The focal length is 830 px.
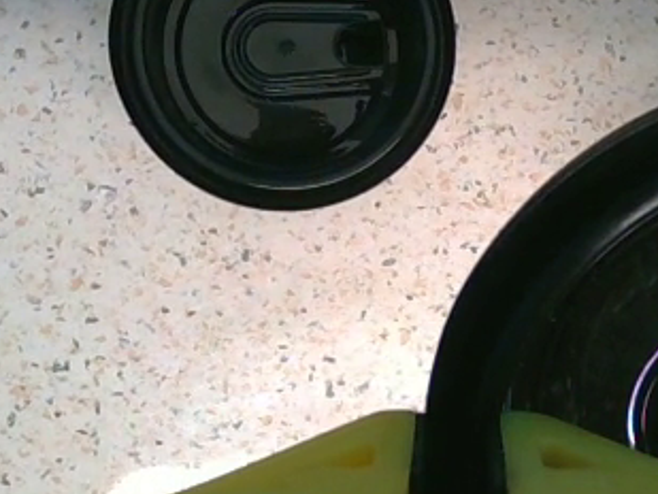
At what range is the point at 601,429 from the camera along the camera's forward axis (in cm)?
10.7

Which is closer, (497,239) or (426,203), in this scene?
(497,239)

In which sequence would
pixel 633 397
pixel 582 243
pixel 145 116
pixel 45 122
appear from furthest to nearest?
pixel 45 122, pixel 145 116, pixel 633 397, pixel 582 243

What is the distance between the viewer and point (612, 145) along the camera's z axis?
7.9 cm

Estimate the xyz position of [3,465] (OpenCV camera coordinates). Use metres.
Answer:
(-0.102, 0.068, 0.290)

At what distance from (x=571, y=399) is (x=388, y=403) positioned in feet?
0.63

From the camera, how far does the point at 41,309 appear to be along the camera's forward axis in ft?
0.93

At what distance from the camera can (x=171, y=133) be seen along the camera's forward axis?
22.0cm

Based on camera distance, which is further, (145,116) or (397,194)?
(397,194)

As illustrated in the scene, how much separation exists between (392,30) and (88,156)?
0.11 m

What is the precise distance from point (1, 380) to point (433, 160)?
0.15m

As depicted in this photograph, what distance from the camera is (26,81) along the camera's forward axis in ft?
0.89

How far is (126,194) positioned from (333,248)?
0.225 ft

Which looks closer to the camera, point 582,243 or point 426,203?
point 582,243

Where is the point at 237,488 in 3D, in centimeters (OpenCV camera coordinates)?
(-0.7, 2.1, 7.6)

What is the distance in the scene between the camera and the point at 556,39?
0.28 metres

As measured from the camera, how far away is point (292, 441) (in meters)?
0.29

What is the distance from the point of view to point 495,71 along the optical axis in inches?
10.89

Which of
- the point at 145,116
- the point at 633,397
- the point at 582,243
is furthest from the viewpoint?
the point at 145,116

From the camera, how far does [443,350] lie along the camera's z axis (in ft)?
0.28

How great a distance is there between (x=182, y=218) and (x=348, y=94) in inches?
3.03

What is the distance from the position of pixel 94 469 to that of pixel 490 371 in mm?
233

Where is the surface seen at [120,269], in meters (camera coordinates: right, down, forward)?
(-0.066, 0.006, 0.282)
